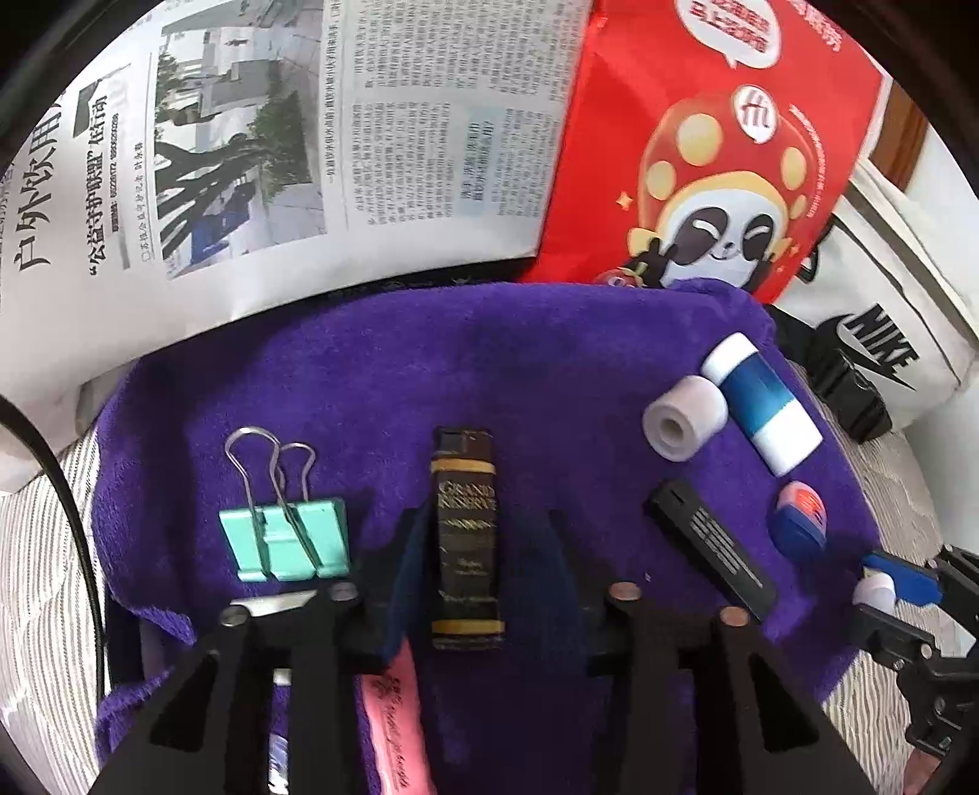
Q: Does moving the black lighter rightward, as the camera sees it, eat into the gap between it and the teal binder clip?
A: no
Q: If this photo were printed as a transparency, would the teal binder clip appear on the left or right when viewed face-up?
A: left
